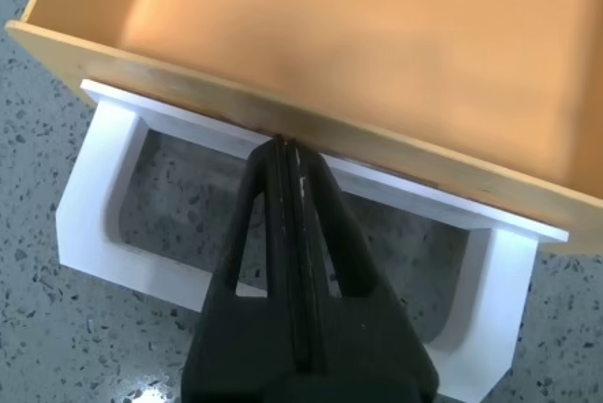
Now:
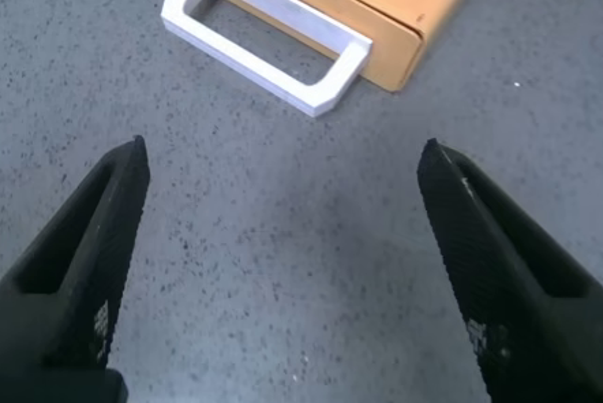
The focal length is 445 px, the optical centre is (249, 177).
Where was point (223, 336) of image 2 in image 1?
out of view
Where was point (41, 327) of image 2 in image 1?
on the gripper
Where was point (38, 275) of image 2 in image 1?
on the gripper
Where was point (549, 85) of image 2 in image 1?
out of view
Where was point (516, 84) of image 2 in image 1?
out of view
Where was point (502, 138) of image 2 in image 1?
out of view
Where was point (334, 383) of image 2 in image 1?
out of view
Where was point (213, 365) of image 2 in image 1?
out of view
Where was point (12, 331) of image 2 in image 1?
on the gripper
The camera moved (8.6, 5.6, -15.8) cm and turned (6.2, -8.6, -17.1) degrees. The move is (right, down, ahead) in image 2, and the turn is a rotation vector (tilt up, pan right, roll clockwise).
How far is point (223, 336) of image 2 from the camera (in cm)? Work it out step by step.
Match in image 1: out of view, so can't triangulate
Depth ≈ 28.9 cm
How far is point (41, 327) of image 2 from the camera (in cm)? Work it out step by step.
Match in image 1: it moves with the camera, so can't triangulate
Depth ≈ 6.8 cm
